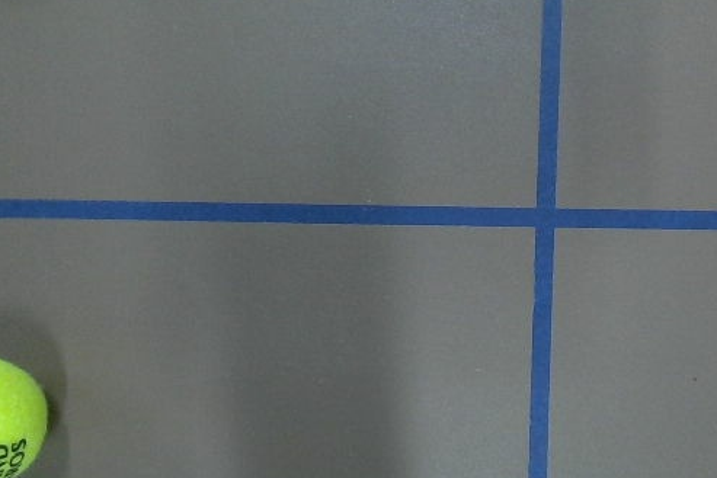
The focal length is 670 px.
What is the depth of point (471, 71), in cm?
35.2
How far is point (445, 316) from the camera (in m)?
0.358
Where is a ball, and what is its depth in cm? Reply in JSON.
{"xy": [18, 407], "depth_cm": 32.4}
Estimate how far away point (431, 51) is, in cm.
35.2
